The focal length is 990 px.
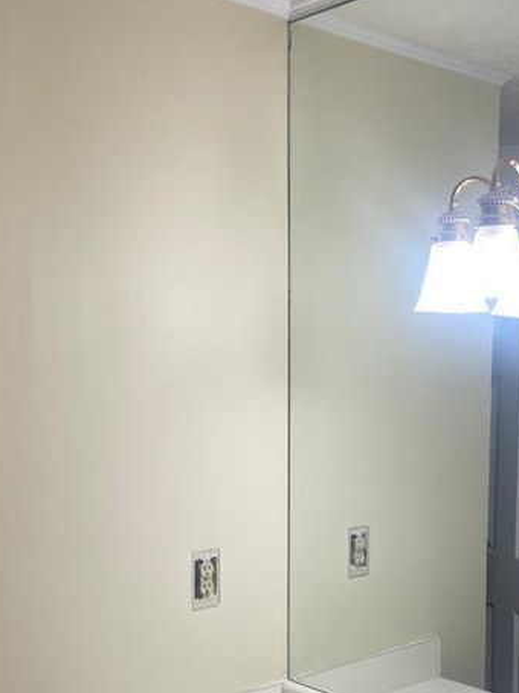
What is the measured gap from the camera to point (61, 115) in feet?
5.78

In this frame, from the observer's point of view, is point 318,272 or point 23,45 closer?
point 23,45

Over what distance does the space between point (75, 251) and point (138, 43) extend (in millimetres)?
404

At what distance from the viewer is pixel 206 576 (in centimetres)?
193

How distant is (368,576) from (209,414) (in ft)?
1.66

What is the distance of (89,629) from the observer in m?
1.76

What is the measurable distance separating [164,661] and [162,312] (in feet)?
2.20

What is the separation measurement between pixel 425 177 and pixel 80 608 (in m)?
1.07

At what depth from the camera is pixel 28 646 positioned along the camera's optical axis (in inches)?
66.0

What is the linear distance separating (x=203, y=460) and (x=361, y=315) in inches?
18.2

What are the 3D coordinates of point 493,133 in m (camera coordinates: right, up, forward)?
(0.45, 0.40, 1.91)

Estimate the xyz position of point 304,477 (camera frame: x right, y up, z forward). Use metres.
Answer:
(0.10, -0.28, 2.10)

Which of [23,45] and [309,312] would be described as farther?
[309,312]

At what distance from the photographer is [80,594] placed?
1743 millimetres

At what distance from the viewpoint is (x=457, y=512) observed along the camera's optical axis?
1.95 m

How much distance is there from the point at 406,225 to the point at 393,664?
0.91m

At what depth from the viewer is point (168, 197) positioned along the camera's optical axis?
190cm

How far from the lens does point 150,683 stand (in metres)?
1.84

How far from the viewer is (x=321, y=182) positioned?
2.12 meters

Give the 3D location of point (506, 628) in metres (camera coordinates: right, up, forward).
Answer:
(0.47, -0.54, 1.82)
